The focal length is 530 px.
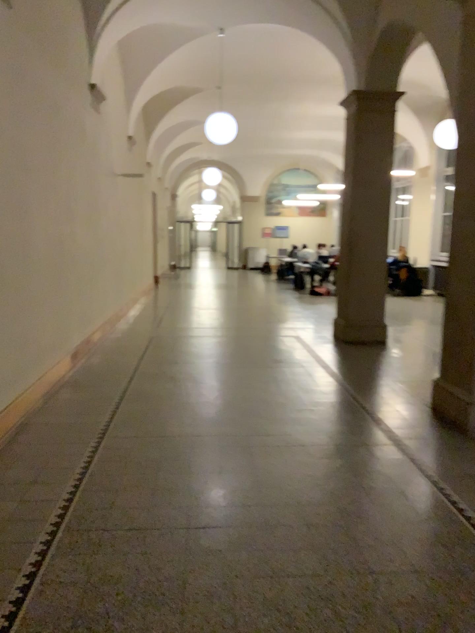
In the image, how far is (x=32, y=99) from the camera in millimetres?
4375

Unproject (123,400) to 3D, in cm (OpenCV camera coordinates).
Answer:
(-95, 77, 448)

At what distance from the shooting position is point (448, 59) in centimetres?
439

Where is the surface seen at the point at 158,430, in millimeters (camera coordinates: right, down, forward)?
(-564, 872, 3828)

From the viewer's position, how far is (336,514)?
8.89 ft

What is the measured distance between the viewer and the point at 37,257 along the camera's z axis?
4.58m

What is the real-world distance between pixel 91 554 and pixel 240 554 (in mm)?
664

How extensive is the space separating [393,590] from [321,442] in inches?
59.9

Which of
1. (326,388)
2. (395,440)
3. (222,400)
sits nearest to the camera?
(395,440)

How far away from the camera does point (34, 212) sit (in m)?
4.53

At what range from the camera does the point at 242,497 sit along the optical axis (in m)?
2.89

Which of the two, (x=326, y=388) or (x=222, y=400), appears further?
(x=326, y=388)

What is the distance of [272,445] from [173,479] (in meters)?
0.81

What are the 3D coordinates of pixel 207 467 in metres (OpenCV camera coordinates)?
(-0.18, 0.97, 3.25)

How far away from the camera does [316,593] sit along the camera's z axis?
2.12 metres

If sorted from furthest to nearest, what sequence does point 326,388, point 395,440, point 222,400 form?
point 326,388, point 222,400, point 395,440

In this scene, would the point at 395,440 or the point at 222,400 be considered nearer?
the point at 395,440

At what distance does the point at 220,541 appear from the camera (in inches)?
97.5

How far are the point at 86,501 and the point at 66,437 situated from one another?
96 cm

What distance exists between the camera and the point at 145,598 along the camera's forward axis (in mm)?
2090

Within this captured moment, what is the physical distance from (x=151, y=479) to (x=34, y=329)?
2047mm

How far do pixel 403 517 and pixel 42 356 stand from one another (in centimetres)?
329
